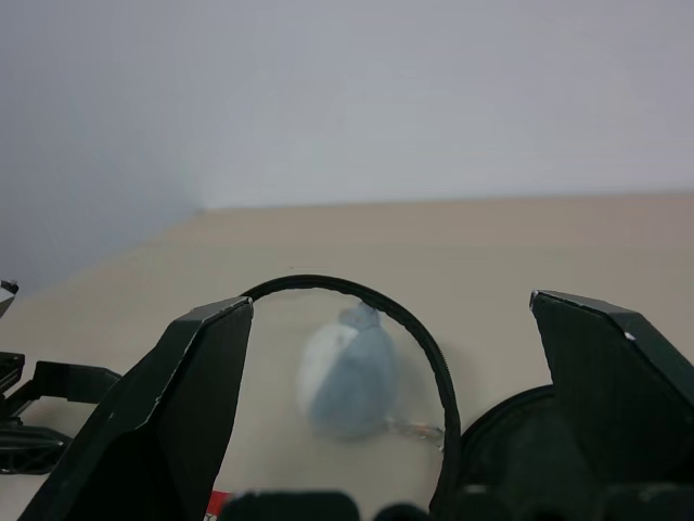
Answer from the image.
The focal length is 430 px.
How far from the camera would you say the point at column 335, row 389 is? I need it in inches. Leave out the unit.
10.1

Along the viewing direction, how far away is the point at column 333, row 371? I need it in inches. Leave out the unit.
10.1

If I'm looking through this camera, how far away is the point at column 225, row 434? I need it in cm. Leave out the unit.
8.1

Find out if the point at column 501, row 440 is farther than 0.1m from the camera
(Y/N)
Y

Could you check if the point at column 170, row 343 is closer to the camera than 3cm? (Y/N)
N

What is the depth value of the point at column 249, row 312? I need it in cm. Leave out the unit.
10.0

